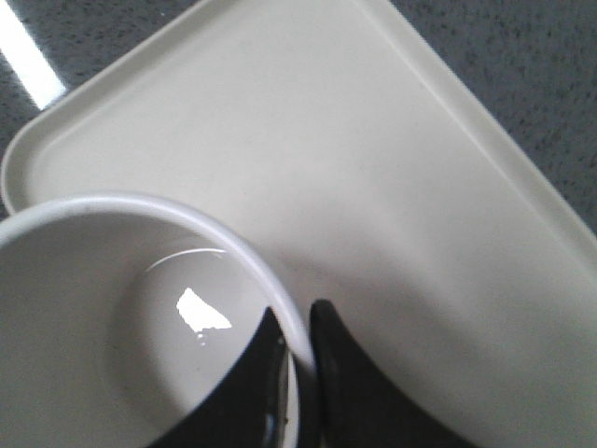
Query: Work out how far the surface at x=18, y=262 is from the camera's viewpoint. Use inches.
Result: 4.4 inches
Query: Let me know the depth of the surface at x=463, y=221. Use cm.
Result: 22.3 centimeters
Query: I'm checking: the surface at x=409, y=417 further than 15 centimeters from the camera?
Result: no
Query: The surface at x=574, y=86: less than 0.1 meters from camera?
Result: no
